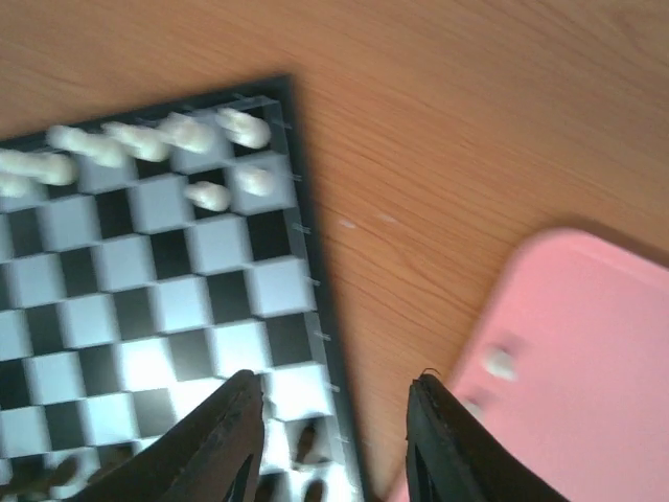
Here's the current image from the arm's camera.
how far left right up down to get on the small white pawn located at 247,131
Left: 5.5 centimetres / up: 3.2 centimetres.
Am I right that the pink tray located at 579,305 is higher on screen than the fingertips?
Yes.
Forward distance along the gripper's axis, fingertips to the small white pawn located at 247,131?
16.9 centimetres.
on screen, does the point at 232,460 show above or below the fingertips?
Below.
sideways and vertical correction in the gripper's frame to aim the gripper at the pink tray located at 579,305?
Right: 14.3 centimetres / down: 6.3 centimetres.
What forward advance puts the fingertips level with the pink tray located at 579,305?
13.6 centimetres.
